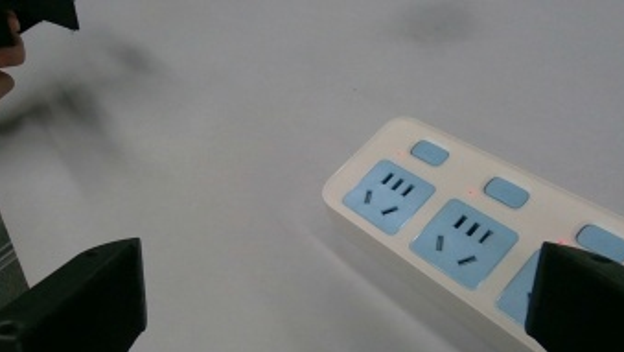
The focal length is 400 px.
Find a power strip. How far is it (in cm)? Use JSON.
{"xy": [453, 214], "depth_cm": 18.4}
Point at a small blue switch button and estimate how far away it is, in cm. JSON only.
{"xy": [597, 240], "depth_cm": 16.1}
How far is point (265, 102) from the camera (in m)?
0.304
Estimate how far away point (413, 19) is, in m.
0.305
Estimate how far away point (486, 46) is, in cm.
26.9
